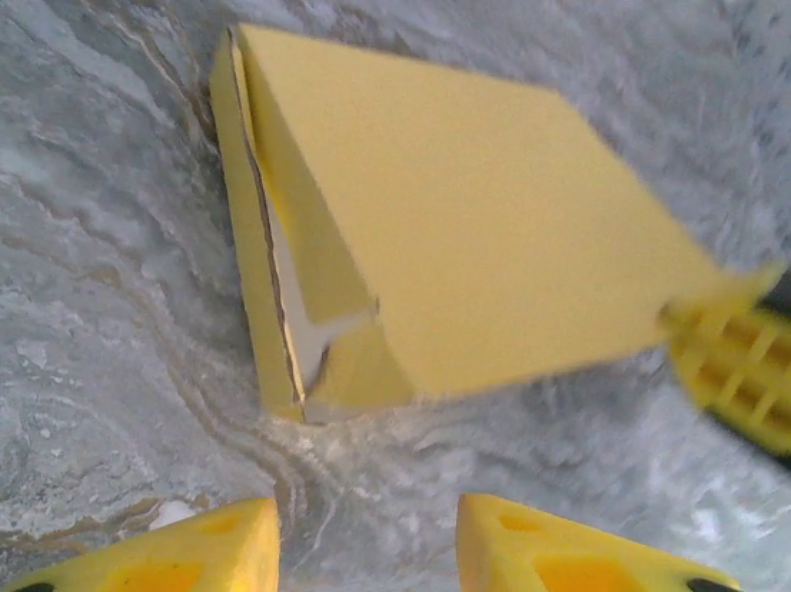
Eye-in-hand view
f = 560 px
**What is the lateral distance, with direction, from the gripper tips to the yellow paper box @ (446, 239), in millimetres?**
right 25 mm

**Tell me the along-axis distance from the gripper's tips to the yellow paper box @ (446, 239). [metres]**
0.100 m

